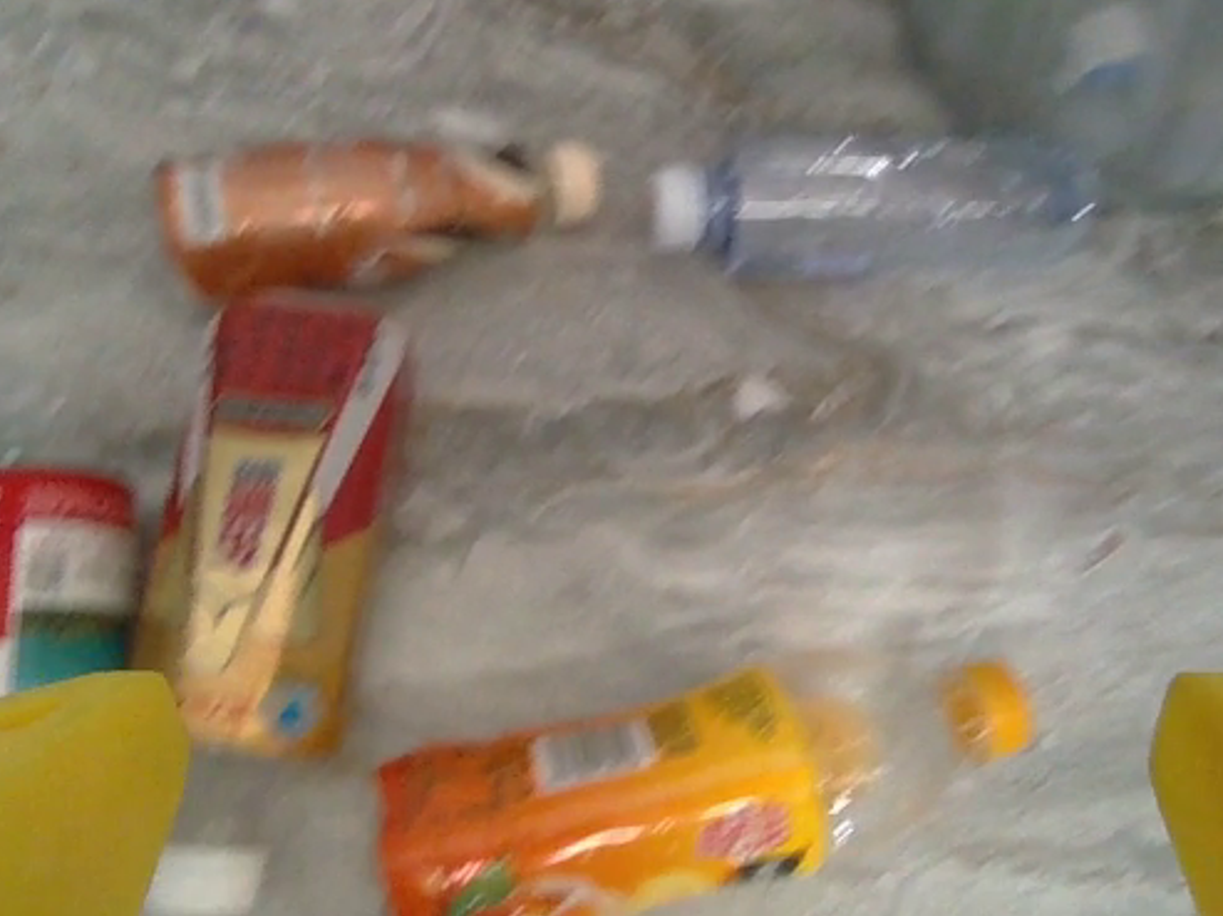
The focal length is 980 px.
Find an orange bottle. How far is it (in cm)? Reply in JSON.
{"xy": [589, 822], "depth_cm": 26.7}
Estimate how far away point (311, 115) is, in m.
0.429
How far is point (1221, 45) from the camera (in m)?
0.355
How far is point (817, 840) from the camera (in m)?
0.278
